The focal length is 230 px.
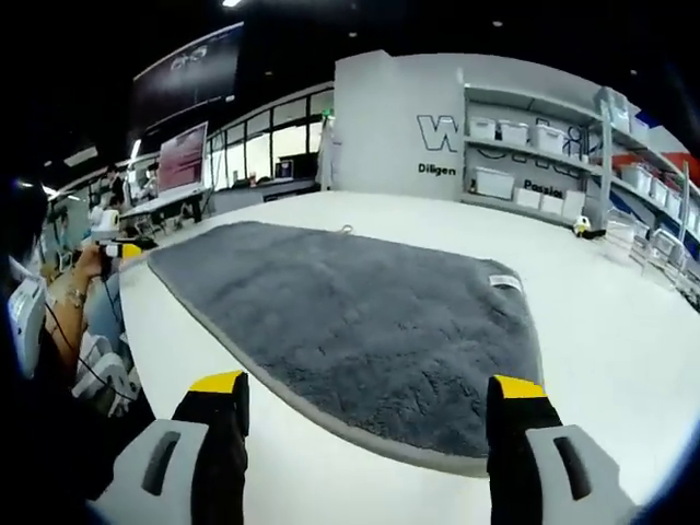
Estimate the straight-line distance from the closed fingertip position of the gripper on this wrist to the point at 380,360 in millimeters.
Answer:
44

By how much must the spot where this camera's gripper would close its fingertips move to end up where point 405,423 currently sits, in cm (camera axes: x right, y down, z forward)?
(1.4, 3.6, -1.0)

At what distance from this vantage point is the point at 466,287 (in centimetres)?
27.2

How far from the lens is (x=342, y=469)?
9.5 cm

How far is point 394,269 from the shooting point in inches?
12.61

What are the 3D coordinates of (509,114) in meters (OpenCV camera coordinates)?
(1.645, -1.788, 1.753)

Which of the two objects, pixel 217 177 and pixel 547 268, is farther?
pixel 217 177

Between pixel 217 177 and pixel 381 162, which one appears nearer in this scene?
pixel 381 162

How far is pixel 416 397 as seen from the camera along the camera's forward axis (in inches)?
5.30

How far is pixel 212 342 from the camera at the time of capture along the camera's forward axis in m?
0.183

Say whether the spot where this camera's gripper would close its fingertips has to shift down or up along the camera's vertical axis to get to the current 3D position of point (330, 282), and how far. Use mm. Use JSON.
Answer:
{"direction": "up", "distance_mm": 43}

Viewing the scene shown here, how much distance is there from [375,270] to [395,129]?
9.207 feet

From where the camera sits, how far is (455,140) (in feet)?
7.307

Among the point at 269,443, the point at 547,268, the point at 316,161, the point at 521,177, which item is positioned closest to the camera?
the point at 269,443

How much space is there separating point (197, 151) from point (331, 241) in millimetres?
649

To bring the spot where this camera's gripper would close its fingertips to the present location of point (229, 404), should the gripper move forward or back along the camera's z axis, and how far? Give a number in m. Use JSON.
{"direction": "back", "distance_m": 0.061}

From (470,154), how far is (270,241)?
8.555 feet

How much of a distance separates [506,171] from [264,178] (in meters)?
2.986

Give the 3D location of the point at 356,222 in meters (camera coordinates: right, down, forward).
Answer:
(-0.018, -0.131, 0.593)

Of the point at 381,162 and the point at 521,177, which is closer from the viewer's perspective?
the point at 521,177

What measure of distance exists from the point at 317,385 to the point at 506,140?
7.901 ft

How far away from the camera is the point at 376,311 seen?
23.1 centimetres

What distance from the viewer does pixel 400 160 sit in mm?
2607

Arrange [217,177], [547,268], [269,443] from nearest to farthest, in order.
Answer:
[269,443], [547,268], [217,177]

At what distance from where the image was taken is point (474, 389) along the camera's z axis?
13.2cm

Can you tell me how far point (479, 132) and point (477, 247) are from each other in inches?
79.48

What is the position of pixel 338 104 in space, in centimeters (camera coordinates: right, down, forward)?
(-32.4, -223.5, 246.7)
